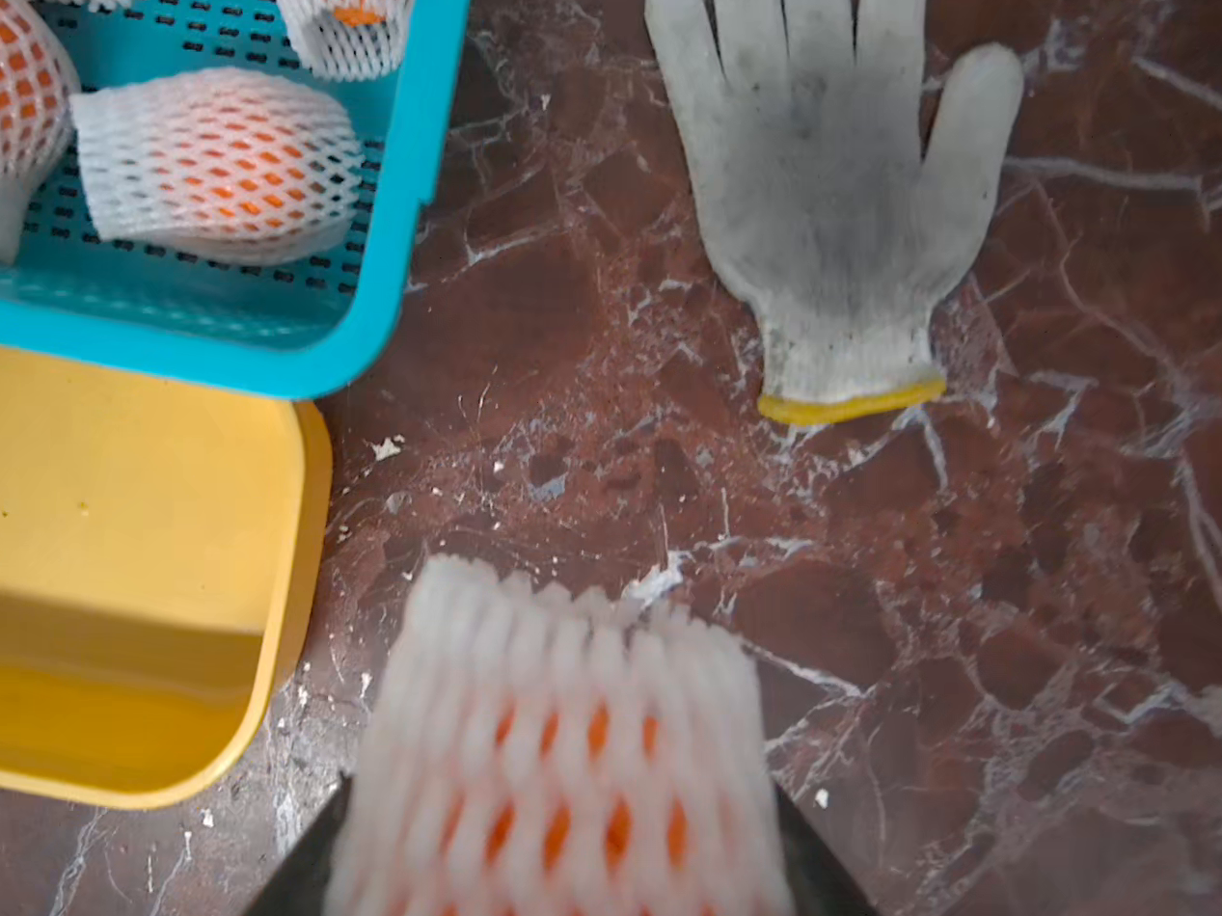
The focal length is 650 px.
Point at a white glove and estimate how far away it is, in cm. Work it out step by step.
Pixel: (841, 226)
Edges: (693, 185), (1020, 102)
Apparent span = sqrt((1020 - 693)**2 + (185 - 102)**2) = 337 px
Real span ~ 14.7 cm
Distance from the camera = focal length * real span / apparent span = 650 * 14.7 / 337 = 28.4 cm
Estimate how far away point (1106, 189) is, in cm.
29.2
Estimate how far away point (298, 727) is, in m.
0.297
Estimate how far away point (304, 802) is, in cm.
29.6
